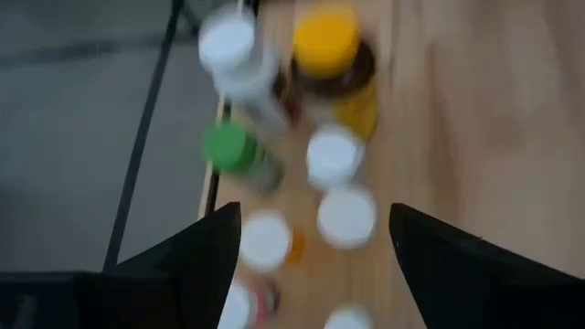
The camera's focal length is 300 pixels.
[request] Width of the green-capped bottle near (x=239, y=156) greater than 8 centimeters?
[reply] no
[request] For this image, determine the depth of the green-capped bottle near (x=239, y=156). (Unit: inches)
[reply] 9.5 inches
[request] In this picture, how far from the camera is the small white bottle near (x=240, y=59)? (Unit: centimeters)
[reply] 23.7 centimeters
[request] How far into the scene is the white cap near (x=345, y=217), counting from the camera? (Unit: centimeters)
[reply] 22.7 centimeters
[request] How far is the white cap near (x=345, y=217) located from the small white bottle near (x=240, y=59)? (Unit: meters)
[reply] 0.150 meters
